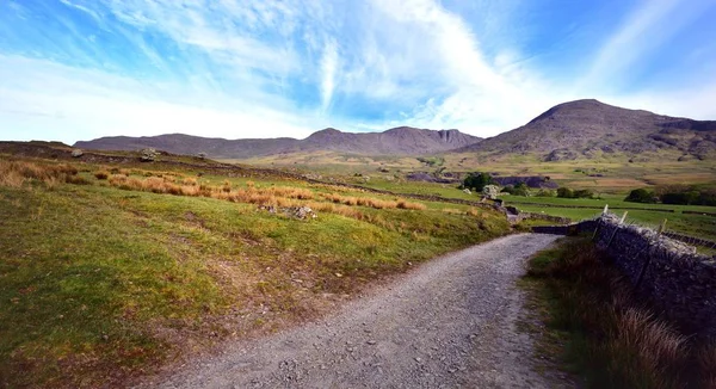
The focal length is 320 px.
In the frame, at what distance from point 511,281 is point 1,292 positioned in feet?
54.6

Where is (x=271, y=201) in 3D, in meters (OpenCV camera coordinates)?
(-6.48, 0.49, 24.23)

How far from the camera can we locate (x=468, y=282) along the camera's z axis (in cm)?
1401

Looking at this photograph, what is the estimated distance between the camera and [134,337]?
7352 mm

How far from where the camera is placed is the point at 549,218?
4100 cm

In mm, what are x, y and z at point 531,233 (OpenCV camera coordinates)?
(17215, 3845, 32094)

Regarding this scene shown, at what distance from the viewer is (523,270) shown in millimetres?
16234

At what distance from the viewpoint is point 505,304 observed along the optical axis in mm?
11344

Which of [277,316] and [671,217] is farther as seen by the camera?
[671,217]

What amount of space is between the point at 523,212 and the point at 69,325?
45.1 metres

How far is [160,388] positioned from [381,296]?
7365 millimetres

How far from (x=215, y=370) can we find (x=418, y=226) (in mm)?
19603

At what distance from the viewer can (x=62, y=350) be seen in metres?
6.55

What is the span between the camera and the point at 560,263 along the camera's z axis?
611 inches

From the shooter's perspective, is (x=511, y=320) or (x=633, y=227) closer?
(x=511, y=320)

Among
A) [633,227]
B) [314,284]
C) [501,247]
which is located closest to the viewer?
[314,284]

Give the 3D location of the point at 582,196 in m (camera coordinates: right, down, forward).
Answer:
(49.69, 0.40, 71.50)

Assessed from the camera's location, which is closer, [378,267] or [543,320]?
[543,320]

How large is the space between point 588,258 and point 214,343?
630 inches

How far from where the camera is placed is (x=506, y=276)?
15102 millimetres

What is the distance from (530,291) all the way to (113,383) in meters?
13.2

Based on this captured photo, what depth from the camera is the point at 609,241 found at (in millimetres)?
17641

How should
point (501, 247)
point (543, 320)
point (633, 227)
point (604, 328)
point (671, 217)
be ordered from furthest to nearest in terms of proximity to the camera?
point (671, 217)
point (501, 247)
point (633, 227)
point (543, 320)
point (604, 328)
